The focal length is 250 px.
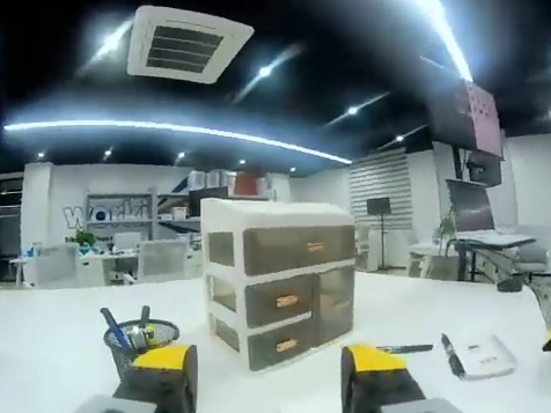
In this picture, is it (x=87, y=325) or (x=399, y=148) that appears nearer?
(x=87, y=325)

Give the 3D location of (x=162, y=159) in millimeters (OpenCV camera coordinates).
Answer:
(-2465, -1088, 4915)

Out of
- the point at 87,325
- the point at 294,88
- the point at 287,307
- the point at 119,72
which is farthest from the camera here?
the point at 294,88

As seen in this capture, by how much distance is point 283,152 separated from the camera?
17.446 feet

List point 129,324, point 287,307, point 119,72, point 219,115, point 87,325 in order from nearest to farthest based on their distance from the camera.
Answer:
point 129,324 → point 287,307 → point 87,325 → point 119,72 → point 219,115

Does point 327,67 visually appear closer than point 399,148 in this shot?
Yes

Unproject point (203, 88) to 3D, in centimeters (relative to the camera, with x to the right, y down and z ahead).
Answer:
(-92.1, -155.3, 281.9)

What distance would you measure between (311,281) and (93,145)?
5.003 meters

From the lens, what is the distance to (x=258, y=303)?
0.289 meters

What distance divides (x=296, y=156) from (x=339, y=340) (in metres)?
5.426

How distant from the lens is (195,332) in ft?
1.384

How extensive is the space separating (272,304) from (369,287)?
556 mm

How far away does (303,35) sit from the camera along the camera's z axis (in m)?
2.013

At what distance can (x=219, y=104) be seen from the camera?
325.0 centimetres

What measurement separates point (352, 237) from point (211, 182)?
16.823 feet

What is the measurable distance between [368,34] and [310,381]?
274.5cm

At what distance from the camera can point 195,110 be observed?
3.311 m

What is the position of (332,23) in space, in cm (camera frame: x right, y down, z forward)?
(55.1, -177.8, 182.1)

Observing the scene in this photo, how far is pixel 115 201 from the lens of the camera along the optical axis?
13.976 ft

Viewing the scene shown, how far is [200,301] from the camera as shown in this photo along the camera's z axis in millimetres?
652

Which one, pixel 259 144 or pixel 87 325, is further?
pixel 259 144

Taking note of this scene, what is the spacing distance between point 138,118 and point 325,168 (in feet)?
14.397

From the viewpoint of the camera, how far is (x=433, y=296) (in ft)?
1.773
